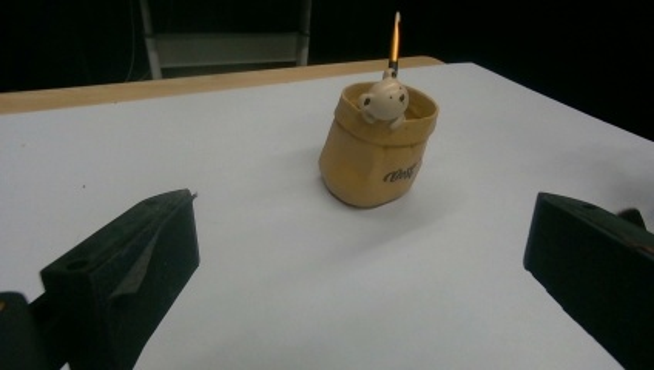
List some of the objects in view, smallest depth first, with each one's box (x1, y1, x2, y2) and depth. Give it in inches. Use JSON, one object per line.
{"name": "tan pen holder cup", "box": [319, 82, 438, 208], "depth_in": 9.5}
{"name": "orange pencil", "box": [389, 12, 401, 77], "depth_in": 10.7}

